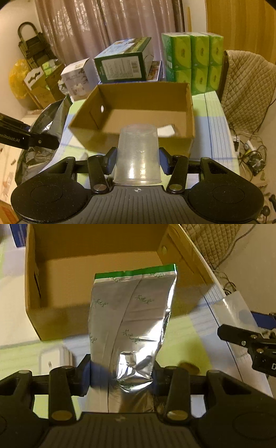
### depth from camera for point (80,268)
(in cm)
about 43.3 centimetres

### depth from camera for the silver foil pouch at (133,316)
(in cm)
about 12.4 centimetres

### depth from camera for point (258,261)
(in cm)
about 80.9 centimetres

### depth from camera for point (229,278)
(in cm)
about 102.6 centimetres

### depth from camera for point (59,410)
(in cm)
about 6.5 centimetres

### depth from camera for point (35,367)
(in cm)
about 32.9 centimetres

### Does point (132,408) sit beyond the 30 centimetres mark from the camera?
no

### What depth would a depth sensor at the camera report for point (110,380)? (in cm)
about 12.5 centimetres

